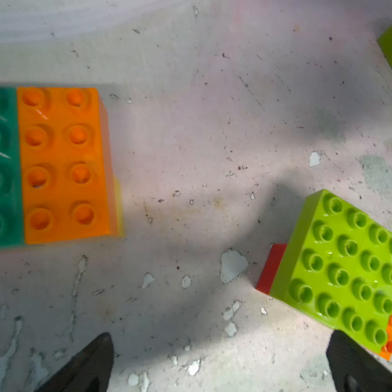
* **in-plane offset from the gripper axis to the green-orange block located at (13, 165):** left: 8.5 cm, up: 6.3 cm
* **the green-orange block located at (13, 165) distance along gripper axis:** 2.5 cm
